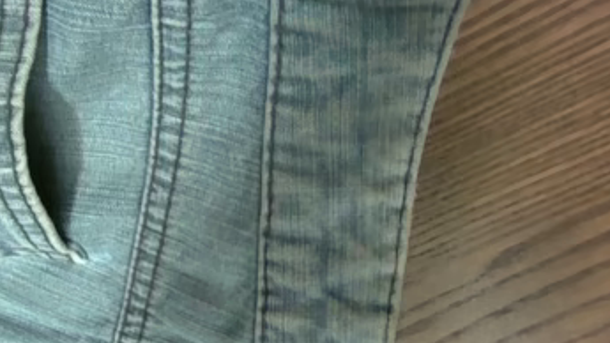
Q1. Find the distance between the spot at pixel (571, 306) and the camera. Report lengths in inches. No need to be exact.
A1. 8 in.

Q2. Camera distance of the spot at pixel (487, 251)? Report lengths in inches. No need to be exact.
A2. 8 in.

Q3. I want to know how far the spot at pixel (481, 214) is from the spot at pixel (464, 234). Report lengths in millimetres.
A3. 9 mm.

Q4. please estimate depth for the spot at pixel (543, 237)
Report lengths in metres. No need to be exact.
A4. 0.21 m.

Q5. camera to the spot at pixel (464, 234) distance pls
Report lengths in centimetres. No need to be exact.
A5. 21 cm.

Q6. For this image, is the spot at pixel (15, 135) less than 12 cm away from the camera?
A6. No.

